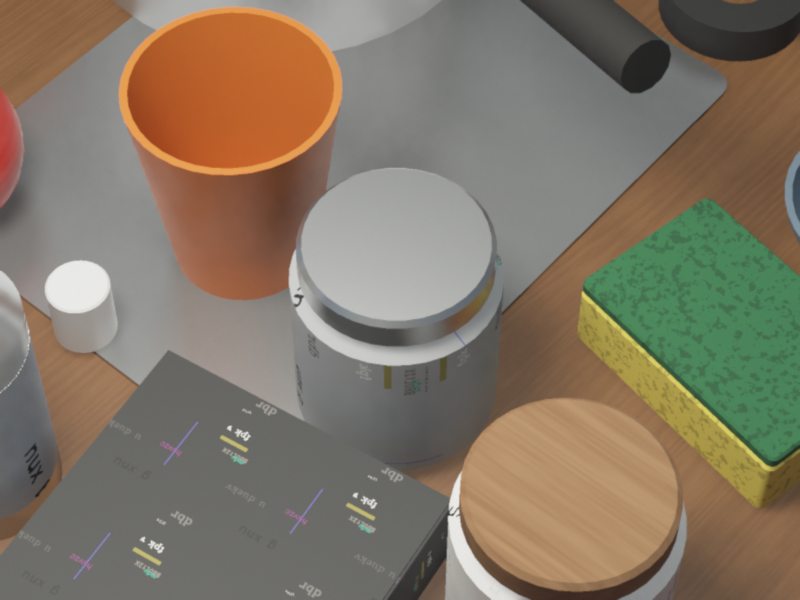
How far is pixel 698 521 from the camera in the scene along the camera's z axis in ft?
2.58

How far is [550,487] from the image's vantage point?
683 mm

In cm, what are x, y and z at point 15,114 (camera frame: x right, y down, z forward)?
(-15.5, -7.5, 84.4)

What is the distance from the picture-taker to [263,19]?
805 millimetres

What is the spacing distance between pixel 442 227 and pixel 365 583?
0.420 feet

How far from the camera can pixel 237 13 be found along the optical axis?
2.640 feet

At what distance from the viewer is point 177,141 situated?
83.5 centimetres

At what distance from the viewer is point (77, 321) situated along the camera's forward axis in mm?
809

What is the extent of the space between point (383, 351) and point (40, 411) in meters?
0.13

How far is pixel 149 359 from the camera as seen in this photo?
82.5 cm

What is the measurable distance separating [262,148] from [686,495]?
0.22m

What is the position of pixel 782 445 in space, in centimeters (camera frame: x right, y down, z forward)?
(13.9, 5.3, 76.2)

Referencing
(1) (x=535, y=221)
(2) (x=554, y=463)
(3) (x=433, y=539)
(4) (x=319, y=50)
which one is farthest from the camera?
(1) (x=535, y=221)

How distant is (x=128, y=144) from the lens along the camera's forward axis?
2.919 ft

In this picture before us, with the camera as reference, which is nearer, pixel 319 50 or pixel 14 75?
pixel 319 50

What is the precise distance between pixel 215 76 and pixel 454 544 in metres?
0.23

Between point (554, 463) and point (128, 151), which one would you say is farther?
point (128, 151)
